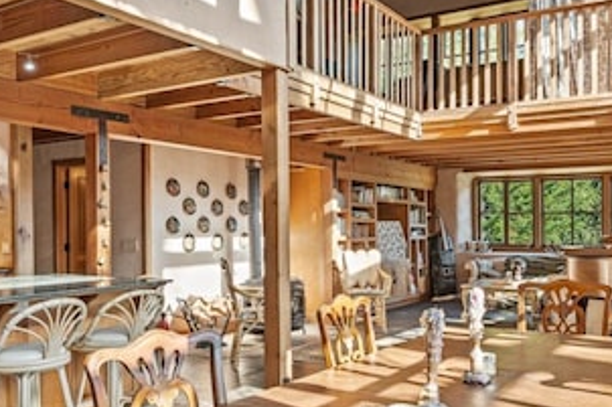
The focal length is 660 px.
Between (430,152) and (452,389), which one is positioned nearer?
(452,389)

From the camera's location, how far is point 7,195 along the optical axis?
642 cm

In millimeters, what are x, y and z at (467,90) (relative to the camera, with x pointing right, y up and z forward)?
(1920, 1338, 7822)

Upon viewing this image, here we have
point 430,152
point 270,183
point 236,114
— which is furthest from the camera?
point 430,152

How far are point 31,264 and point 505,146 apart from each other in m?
5.78

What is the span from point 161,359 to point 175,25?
80.4 inches

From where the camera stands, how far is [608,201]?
1095 cm

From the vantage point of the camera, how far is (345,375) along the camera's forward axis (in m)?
2.37

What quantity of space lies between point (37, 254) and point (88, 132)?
12.8 feet

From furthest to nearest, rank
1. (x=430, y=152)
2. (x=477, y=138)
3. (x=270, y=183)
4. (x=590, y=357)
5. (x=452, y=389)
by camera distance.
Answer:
(x=430, y=152) → (x=477, y=138) → (x=270, y=183) → (x=590, y=357) → (x=452, y=389)

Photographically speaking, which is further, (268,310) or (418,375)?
(268,310)

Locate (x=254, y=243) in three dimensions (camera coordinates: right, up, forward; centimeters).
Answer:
(-73, -60, 959)

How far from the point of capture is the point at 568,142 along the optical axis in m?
8.07

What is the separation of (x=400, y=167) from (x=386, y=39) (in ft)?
12.0

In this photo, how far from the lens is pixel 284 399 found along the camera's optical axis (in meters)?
2.03

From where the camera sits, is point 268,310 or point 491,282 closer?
point 268,310

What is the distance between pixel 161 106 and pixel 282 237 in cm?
252

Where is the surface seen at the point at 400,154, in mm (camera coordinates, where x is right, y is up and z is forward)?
(1439, 726, 10000)

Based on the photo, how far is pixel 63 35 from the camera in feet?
12.9

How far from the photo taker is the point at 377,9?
7025mm

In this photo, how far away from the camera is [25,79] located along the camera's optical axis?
504cm

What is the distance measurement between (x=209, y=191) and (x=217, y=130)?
209 cm

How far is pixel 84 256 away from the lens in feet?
28.3
